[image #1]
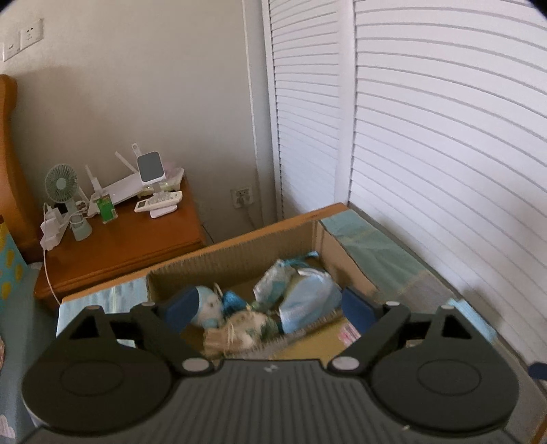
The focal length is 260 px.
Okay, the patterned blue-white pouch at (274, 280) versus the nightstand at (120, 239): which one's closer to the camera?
the patterned blue-white pouch
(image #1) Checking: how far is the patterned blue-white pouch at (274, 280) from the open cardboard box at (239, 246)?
61 mm
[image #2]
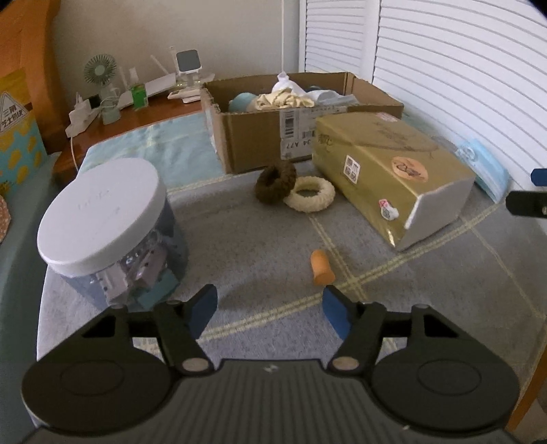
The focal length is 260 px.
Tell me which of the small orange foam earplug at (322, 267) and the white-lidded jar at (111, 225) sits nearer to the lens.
the white-lidded jar
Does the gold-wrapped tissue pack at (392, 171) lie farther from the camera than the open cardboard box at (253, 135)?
nope
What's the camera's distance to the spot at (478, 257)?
174 mm
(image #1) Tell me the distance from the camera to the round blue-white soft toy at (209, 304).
258 mm
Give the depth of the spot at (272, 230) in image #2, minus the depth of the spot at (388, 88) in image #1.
-108 mm
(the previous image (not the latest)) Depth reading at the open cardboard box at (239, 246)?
305 mm
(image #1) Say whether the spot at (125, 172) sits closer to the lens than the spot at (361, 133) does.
nope
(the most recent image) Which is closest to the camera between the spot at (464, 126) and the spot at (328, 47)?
the spot at (464, 126)
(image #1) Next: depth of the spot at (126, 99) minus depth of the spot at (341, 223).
192 mm
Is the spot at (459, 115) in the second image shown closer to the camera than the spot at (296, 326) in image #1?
nope
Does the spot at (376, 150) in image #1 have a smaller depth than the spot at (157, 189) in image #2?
nope
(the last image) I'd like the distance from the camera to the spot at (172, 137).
329 mm
